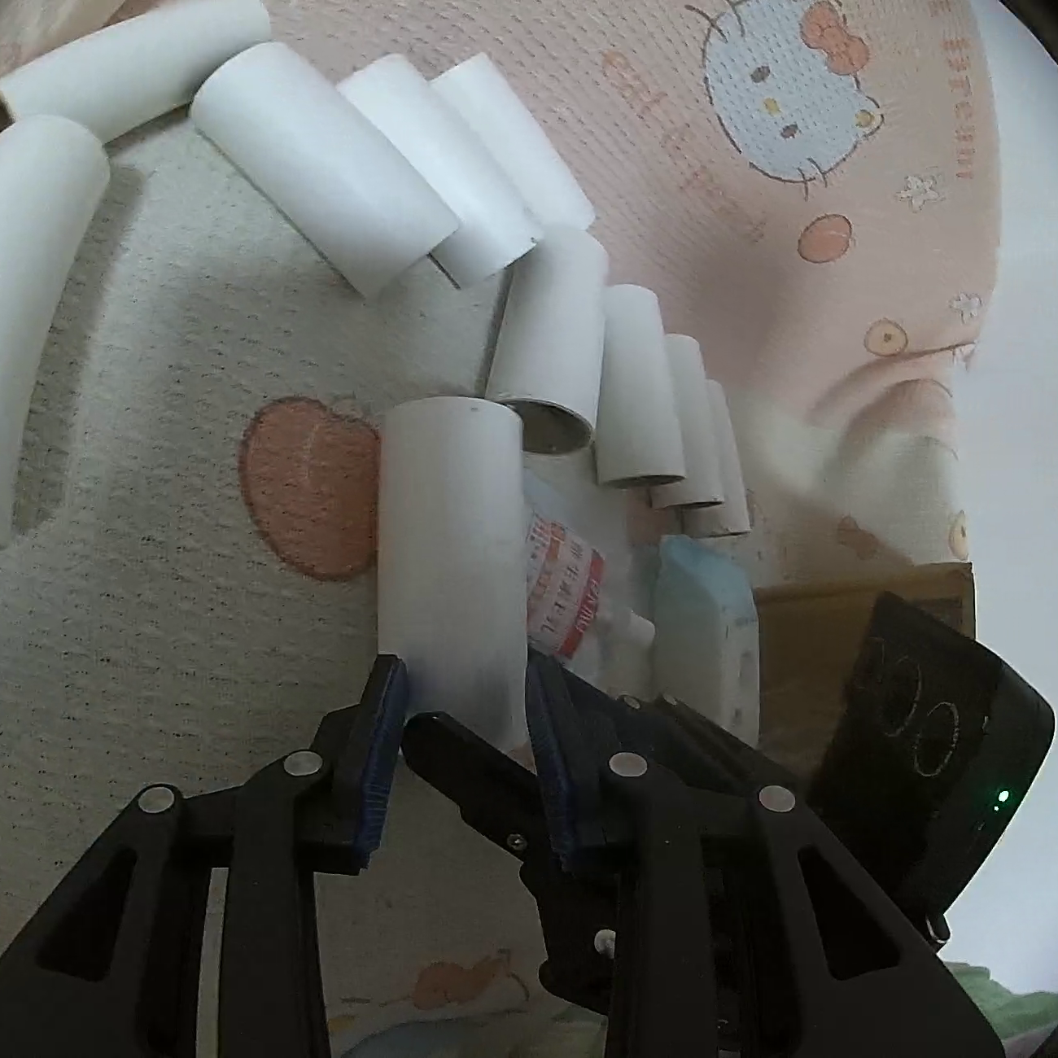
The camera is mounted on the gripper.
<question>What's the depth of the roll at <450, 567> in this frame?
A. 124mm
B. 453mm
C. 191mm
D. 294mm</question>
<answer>A. 124mm</answer>
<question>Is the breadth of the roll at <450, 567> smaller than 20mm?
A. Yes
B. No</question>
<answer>B. No</answer>
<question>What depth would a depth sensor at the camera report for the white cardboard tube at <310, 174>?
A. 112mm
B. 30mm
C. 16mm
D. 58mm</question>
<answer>A. 112mm</answer>
